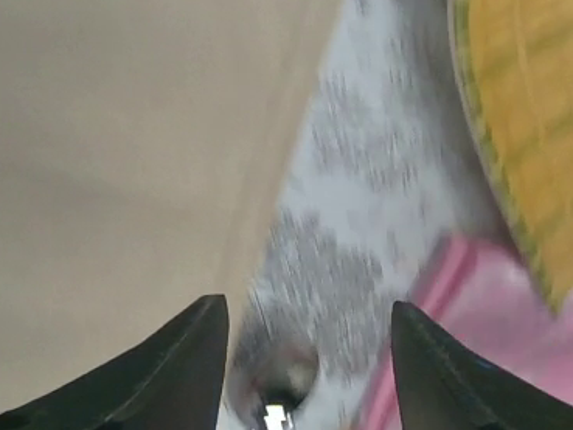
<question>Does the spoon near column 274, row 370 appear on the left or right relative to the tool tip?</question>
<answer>I'd say left.</answer>
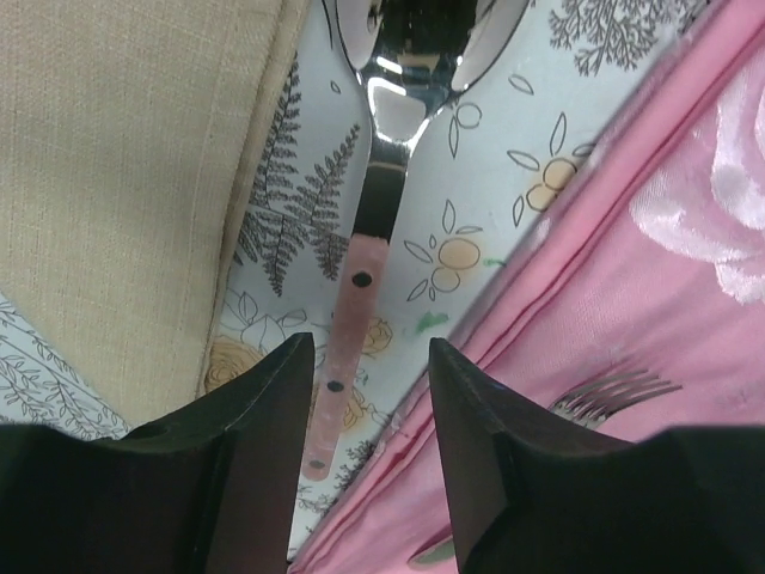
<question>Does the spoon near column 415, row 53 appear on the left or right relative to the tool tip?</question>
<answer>I'd say right.</answer>
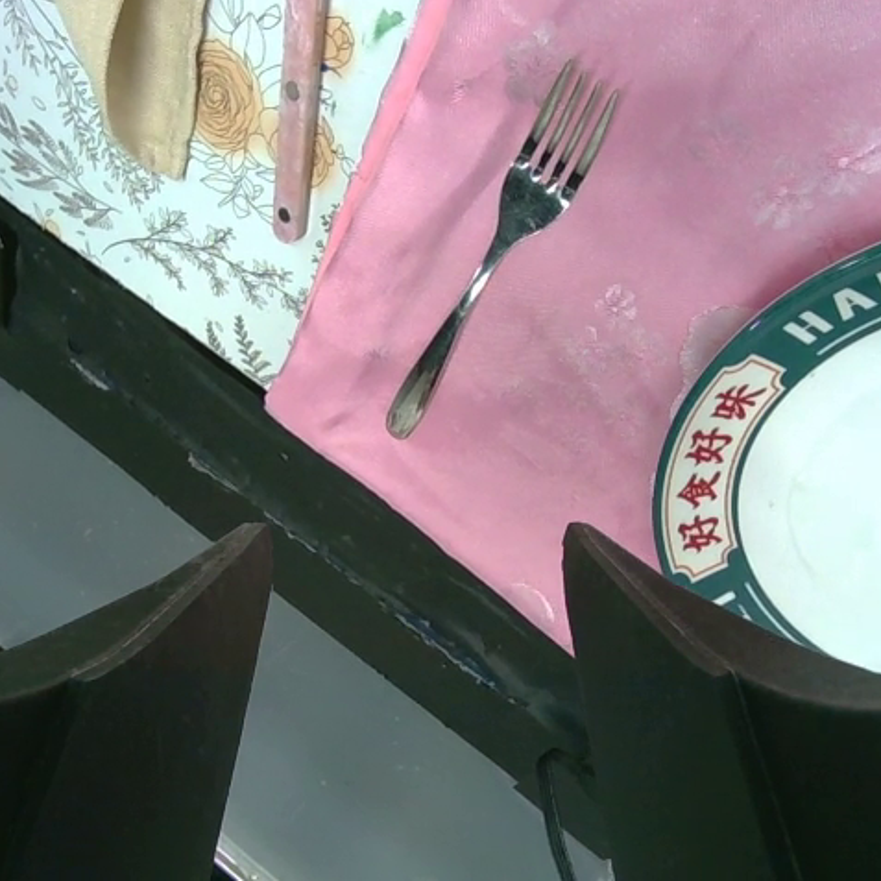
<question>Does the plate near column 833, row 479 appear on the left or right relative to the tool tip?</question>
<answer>I'd say right.</answer>
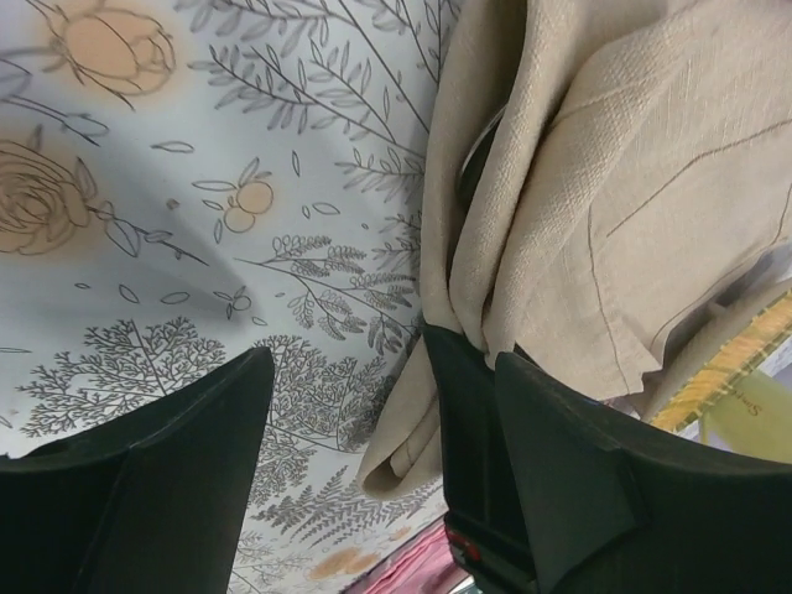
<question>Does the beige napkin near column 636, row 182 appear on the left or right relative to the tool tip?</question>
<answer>I'd say right.</answer>
